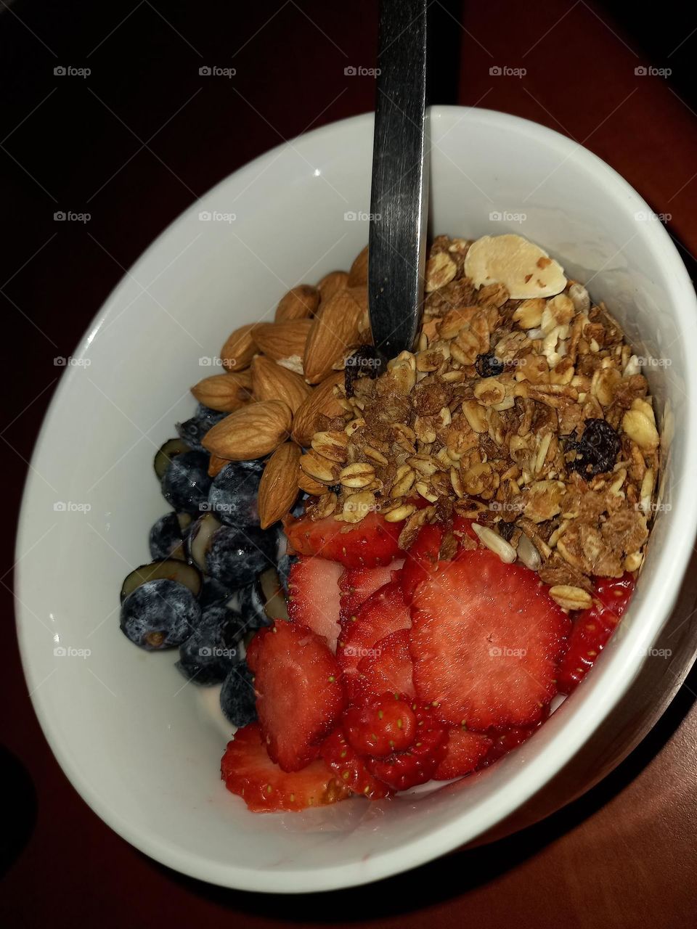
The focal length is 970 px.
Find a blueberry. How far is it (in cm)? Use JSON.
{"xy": [212, 647], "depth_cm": 21.1}
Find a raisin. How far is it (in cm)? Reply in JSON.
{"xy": [594, 448], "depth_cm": 18.6}
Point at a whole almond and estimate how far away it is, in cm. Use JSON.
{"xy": [335, 332], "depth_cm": 21.6}
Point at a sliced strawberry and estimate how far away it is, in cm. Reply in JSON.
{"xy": [485, 642], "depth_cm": 18.7}
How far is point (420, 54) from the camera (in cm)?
19.1
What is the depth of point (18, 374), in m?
0.29
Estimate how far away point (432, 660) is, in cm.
18.6
